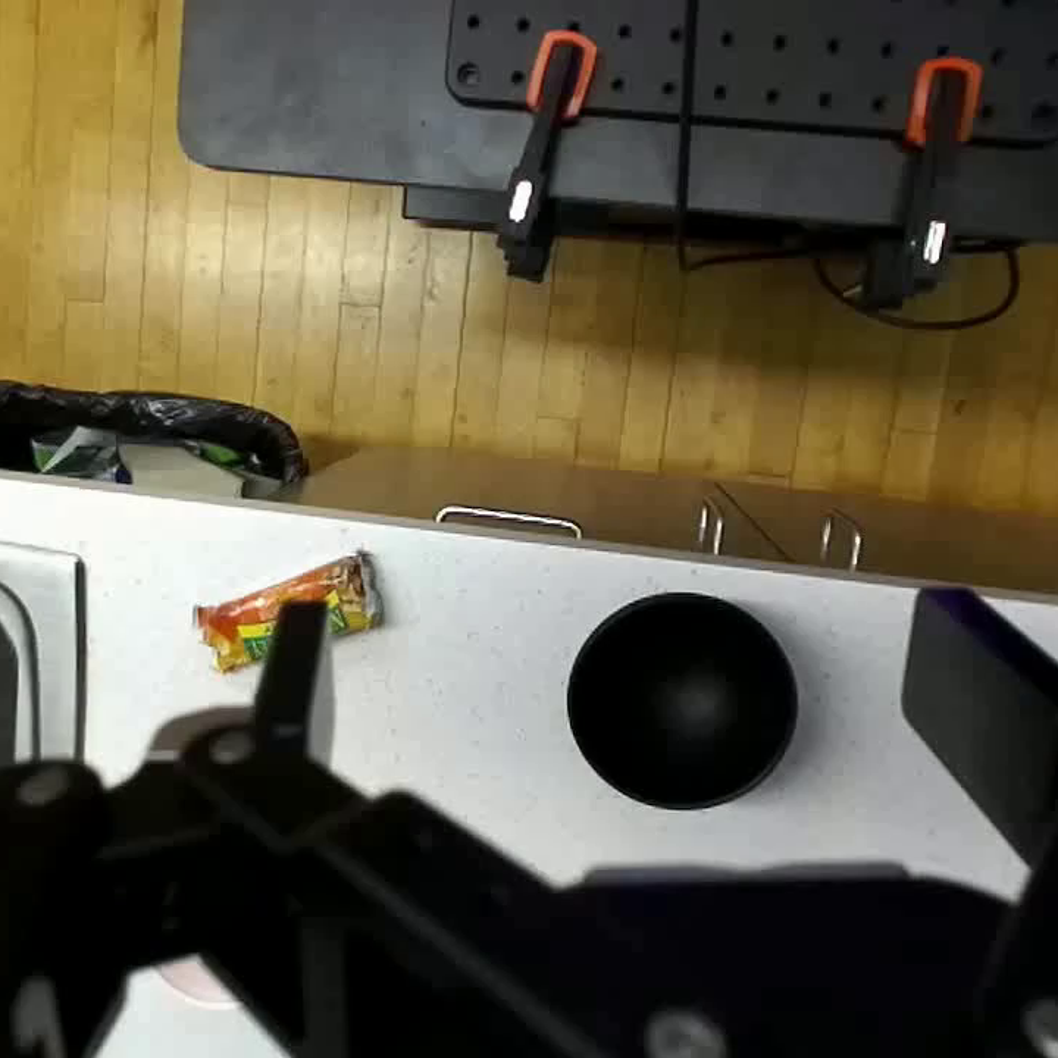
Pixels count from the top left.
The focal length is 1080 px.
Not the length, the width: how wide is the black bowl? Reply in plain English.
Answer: It measures about 12.8 cm.
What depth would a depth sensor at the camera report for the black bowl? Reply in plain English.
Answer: I'd say 64.4 cm.
